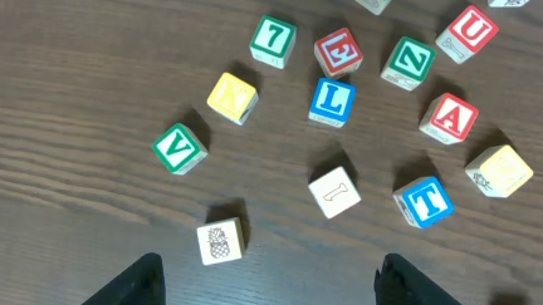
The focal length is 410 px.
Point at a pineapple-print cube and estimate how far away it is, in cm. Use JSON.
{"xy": [220, 235], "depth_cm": 31.4}
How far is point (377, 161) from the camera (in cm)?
34.4
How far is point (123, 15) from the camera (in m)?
0.376
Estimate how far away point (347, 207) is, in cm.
31.2
